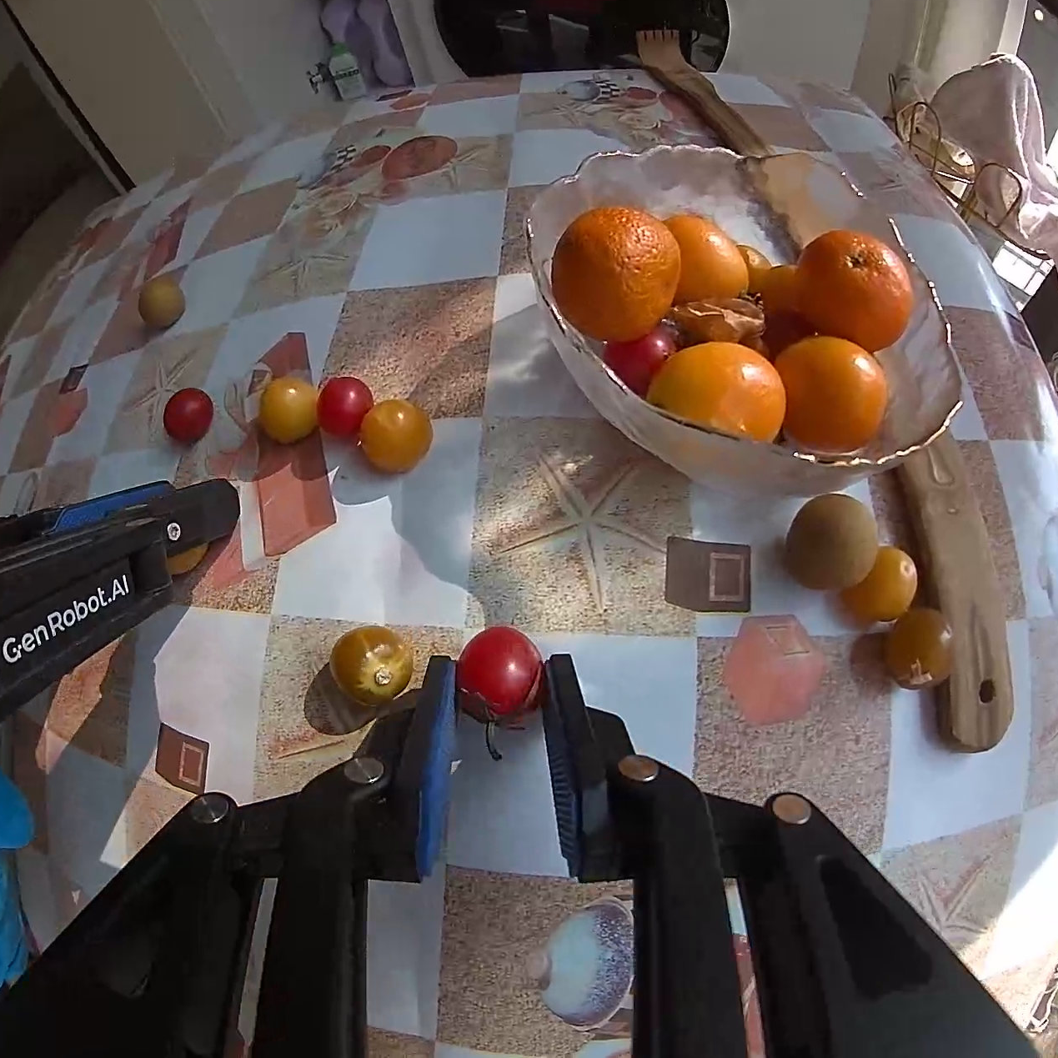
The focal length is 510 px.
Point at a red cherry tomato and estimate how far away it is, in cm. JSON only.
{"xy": [499, 669], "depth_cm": 11.4}
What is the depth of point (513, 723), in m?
0.12
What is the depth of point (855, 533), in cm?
10.4
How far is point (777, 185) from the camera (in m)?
0.13
